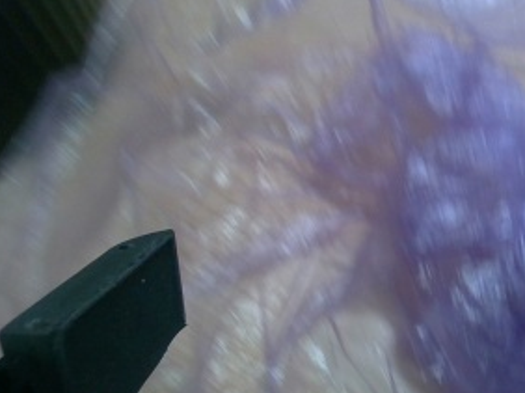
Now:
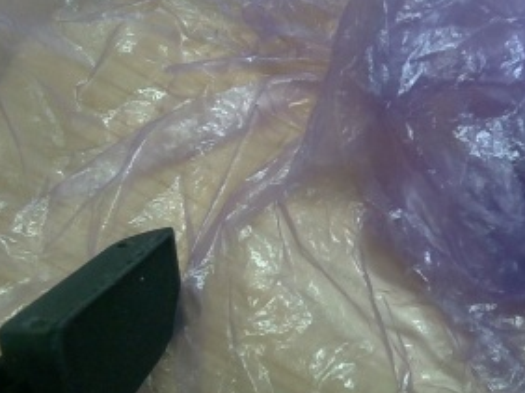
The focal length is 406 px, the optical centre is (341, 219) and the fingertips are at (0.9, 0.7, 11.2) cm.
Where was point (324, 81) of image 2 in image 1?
[371, 215]
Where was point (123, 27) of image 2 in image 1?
[218, 160]
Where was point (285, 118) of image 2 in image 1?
[340, 243]
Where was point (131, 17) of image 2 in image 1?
[223, 152]
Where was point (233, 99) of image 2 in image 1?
[300, 224]
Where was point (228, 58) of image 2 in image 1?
[296, 188]
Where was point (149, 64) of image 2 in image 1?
[238, 193]
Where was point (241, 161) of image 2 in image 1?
[304, 279]
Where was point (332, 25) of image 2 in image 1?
[377, 163]
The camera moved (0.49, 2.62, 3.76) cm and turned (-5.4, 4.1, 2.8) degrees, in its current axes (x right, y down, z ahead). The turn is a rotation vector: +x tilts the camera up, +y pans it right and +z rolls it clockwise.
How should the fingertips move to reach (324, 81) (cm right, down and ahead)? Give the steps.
Same point in image 1: (371, 215)
Lens distortion: small
With the camera's turn undone = (371, 215) rotated by (5.4, -4.1, -2.8) degrees = (341, 176)
Parallax in y = 176 - 81 = 95 px
Pixels from centre = 176 - 219 = -43 px
Depth = (focal length * move down - pixels from centre * move ahead) / parallax = (406 * 2.62 - (-43) * 3.76) / 95 = (1063.72 - (-161.68)) / 95 = 1225.4 / 95 = 12.9 cm
Right of the camera = (x - centre x) * depth / focal length = (324 - 341) * 12.9 / 406 = -0.5 cm
Down from the camera = (y - centre y) * depth / focal length = (81 - 219) * 12.9 / 406 = -4.4 cm
From the fingertips = (right, down, depth) - fingertips = (-0.5, -4.4, 12.9) - (0.9, 0.7, 11.2) = (-1.4, -5.1, 1.7) cm
Between the fingers? no
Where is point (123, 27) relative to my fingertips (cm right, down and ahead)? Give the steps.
Same point in image 1: (218, 160)
Lens distortion: small
With the camera's turn undone = (218, 160) rotated by (5.4, -4.1, -2.8) degrees = (179, 125)
Parallax in y = 125 - 27 = 98 px
Pixels from centre = 125 - 219 = -94 px
Depth = (focal length * move down - pixels from centre * move ahead) / parallax = (406 * 2.62 - (-94) * 3.76) / 98 = (1063.72 - (-353.44)) / 98 = 1417.16 / 98 = 14.5 cm
Right of the camera = (x - centre x) * depth / focal length = (123 - 341) * 14.5 / 406 = -7.8 cm
Down from the camera = (y - centre y) * depth / focal length = (27 - 219) * 14.5 / 406 = -6.9 cm
From the fingertips = (right, down, depth) - fingertips = (-7.8, -6.9, 14.5) - (0.9, 0.7, 11.2) = (-8.7, -7.6, 3.3) cm
Between the fingers? no
